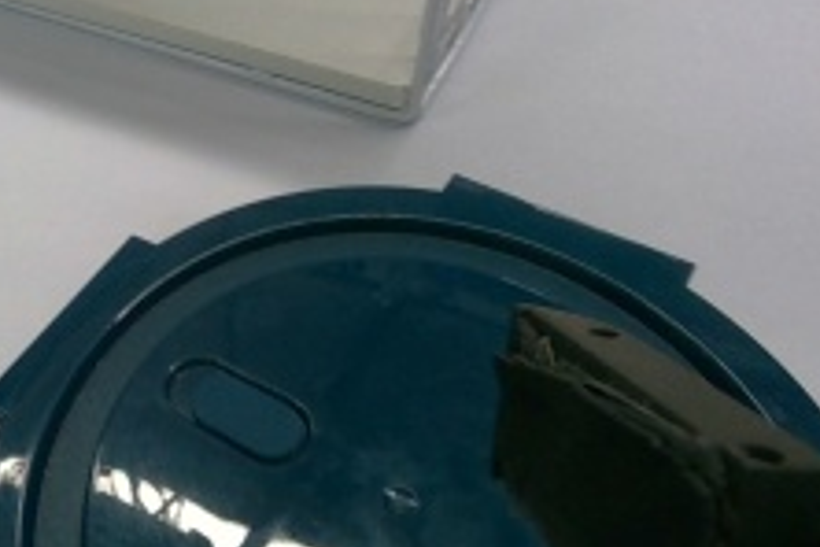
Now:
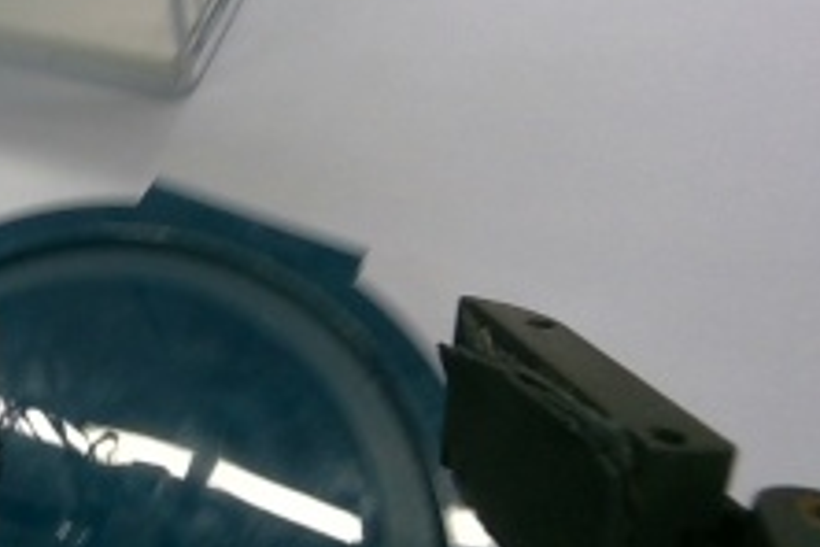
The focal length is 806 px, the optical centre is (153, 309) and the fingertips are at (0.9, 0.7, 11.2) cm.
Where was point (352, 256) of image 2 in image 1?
[682, 266]
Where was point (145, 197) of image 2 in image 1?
[449, 187]
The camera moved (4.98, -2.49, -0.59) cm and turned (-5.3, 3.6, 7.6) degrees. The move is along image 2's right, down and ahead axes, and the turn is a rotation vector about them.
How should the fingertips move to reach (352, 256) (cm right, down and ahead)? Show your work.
In image 1: (682, 266)
Lens distortion: small
Corrected for the turn = (682, 266) rotated by (5.3, -3.6, -7.6) degrees = (604, 129)
Shift in x = 604 - 352 = 252 px
Pixels from centre = 604 - 153 = 451 px
Depth = (focal length * move right - pixels from centre * move ahead) / shift = (806 * 4.98 - 451 * (-0.59)) / 252 = (4013.88 - (-266.09)) / 252 = 4279.97 / 252 = 17.0 cm
Right of the camera = (x - centre x) * depth / focal length = (352 - 153) * 17.0 / 806 = 4.2 cm
Down from the camera = (y - centre y) * depth / focal length = (256 - 309) * 17.0 / 806 = -1.1 cm
From the fingertips = (right, down, depth) - fingertips = (4.2, -1.1, 17.0) - (0.9, 0.7, 11.2) = (3.3, -1.8, 5.8) cm
Between the fingers? no
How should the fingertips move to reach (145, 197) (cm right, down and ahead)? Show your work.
In image 1: (449, 187)
Lens distortion: small
Corrected for the turn = (449, 187) rotated by (5.3, -3.6, -7.6) degrees = (375, 78)
Shift in x = 375 - 145 = 230 px
Pixels from centre = 375 - 153 = 222 px
Depth = (focal length * move right - pixels from centre * move ahead) / shift = (806 * 4.98 - 222 * (-0.59)) / 230 = (4013.88 - (-130.98)) / 230 = 4144.86 / 230 = 18.0 cm
Right of the camera = (x - centre x) * depth / focal length = (145 - 153) * 18.0 / 806 = -0.2 cm
Down from the camera = (y - centre y) * depth / focal length = (197 - 309) * 18.0 / 806 = -2.5 cm
From the fingertips = (right, down, depth) - fingertips = (-0.2, -2.5, 18.0) - (0.9, 0.7, 11.2) = (-1.1, -3.2, 6.8) cm
Between the fingers? no
